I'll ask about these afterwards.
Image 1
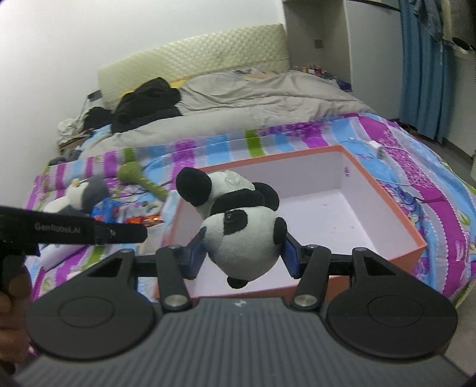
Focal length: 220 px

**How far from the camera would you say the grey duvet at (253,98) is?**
around 102cm

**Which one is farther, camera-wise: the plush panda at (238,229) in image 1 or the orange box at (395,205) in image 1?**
the orange box

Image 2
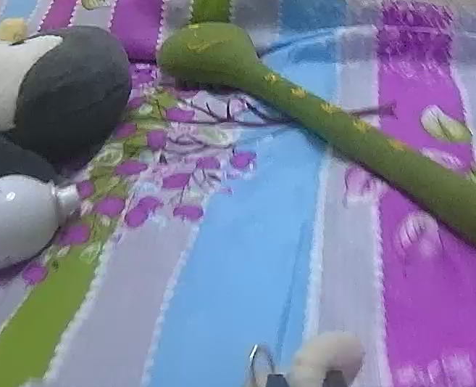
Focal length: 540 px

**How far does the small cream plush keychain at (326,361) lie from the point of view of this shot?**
around 14cm

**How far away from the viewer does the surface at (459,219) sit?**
around 31cm

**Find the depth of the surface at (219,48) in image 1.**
around 171cm

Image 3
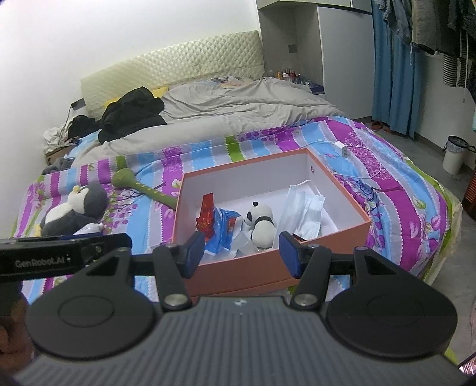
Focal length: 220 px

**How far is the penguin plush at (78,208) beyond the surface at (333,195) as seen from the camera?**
around 12cm

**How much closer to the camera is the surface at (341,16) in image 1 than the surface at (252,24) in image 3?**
47cm

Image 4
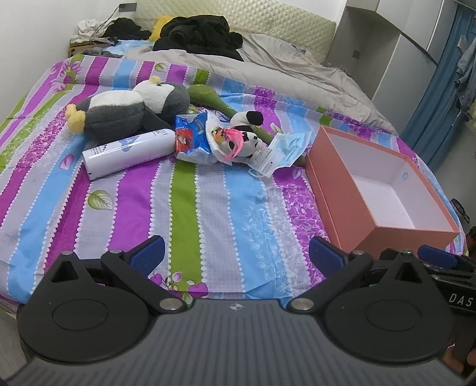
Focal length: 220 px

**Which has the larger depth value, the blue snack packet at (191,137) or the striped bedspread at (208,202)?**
the blue snack packet

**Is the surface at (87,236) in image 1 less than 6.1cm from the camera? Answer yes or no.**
no

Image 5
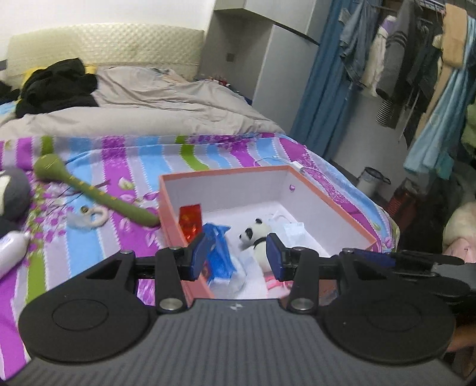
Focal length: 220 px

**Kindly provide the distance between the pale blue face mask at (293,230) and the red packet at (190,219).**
around 24cm

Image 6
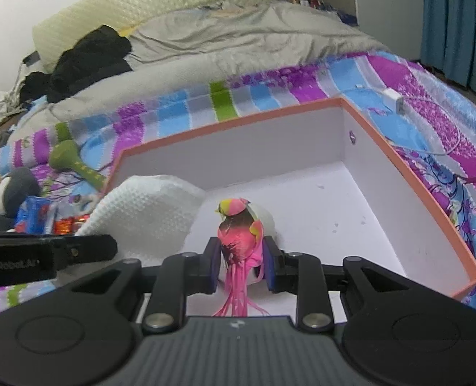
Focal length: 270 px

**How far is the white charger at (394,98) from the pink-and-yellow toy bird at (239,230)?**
around 51cm

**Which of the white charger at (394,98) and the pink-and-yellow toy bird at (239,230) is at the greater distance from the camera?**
the white charger

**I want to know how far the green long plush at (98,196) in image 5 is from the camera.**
around 45cm

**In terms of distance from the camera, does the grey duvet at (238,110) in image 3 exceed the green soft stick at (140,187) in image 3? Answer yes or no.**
yes

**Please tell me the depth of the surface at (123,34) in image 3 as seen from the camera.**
around 154cm

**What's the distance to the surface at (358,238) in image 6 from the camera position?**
around 31cm

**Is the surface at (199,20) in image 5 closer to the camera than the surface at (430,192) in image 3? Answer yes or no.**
no

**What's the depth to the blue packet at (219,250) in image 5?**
around 37cm

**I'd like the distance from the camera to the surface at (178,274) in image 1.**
around 7cm

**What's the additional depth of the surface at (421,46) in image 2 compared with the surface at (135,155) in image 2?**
around 9cm

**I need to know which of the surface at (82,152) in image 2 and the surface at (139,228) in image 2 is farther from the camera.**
the surface at (82,152) in image 2

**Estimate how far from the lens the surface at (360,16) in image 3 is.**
around 147cm

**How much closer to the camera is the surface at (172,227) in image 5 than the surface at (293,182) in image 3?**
28cm

